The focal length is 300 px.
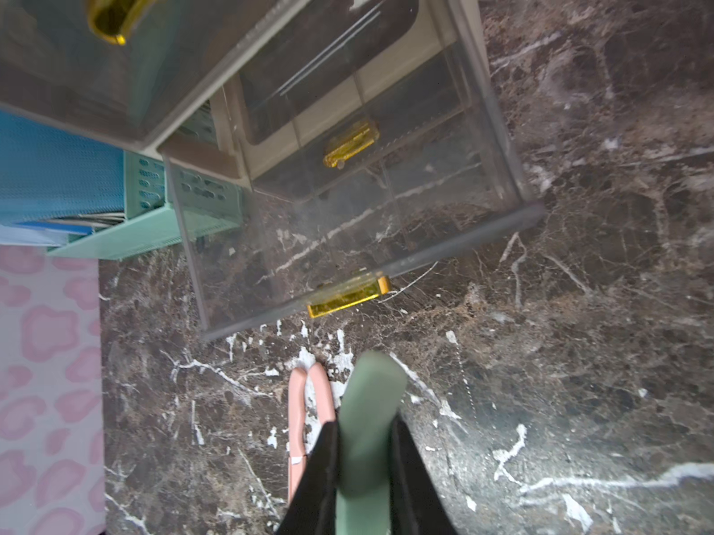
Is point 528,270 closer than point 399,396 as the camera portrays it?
No

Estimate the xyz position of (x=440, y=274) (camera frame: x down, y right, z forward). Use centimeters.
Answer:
(0.6, 7.2, 25.6)

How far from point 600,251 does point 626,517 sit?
0.537ft

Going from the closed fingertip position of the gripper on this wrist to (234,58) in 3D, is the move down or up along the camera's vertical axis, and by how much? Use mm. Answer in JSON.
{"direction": "up", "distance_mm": 146}

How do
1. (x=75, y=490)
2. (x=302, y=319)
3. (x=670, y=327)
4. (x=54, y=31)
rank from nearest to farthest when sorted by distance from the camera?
(x=54, y=31) → (x=670, y=327) → (x=302, y=319) → (x=75, y=490)

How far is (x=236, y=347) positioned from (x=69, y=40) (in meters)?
0.31

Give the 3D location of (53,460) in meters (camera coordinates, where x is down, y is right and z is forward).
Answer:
(0.308, -0.519, 0.521)

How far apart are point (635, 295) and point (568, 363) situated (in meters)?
0.06

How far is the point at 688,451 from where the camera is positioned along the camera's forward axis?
0.18 metres

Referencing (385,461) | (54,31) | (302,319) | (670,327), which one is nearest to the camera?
(385,461)

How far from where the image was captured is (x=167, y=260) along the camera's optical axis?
1.506ft

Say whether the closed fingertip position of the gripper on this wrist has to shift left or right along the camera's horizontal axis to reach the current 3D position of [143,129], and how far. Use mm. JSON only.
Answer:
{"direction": "left", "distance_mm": 123}

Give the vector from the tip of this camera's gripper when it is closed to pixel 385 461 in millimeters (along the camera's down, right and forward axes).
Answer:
(-1, 6, -12)

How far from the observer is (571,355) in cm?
20.9

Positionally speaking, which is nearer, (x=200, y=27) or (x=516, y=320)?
(x=200, y=27)

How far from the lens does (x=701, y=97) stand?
0.597 ft

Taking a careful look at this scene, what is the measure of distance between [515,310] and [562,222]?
0.07 meters

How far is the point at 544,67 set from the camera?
22.3cm

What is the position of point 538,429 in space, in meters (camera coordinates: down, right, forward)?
(0.111, 0.133, 0.217)

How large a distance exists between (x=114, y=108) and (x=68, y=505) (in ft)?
2.31

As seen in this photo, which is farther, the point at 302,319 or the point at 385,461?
the point at 302,319

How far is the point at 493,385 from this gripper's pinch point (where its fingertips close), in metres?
0.18

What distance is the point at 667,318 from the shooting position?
0.19 metres

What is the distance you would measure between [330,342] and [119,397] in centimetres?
44.9

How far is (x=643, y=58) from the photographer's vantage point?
0.20 metres

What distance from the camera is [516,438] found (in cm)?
22.4

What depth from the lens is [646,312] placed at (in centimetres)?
19.1
